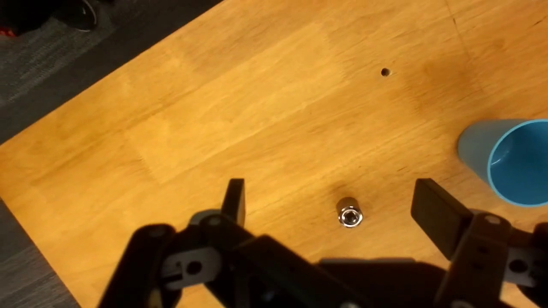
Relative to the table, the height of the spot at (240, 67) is 0.000 metres.
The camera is 0.361 metres above the table.
